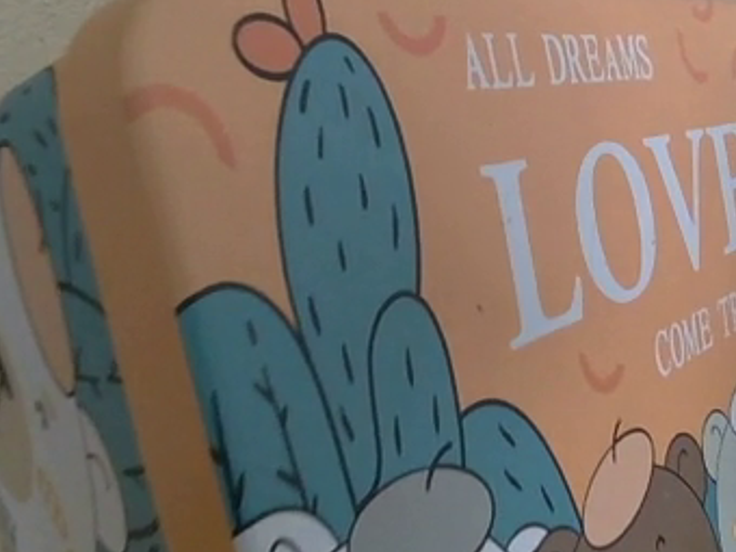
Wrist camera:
Let me know the depth of the spot at (520, 113).
A. 114mm B. 54mm
A
How much farther away does the spot at (628, 154) sit than the spot at (124, 369)?
A. 40mm B. 61mm C. 91mm D. 27mm
A
Can you tell how far the spot at (574, 364) is from the camera?
A. 172mm B. 115mm
B
Using depth, how far is the spot at (711, 7) from the spot at (628, 154)?
A. 397mm B. 201mm C. 52mm D. 102mm
C
The spot at (462, 113) and the spot at (520, 113): distance (mm)?
12mm.
Quick one: the spot at (711, 7) nearer the lens than the spot at (462, 113)?
A. Yes B. No
B
Is it more than 200mm from the camera to the spot at (444, 498)?
A. No B. Yes
A
Please estimate how far the spot at (574, 364) lies from the spot at (444, 498).
A. 30mm B. 20mm C. 45mm D. 14mm
A
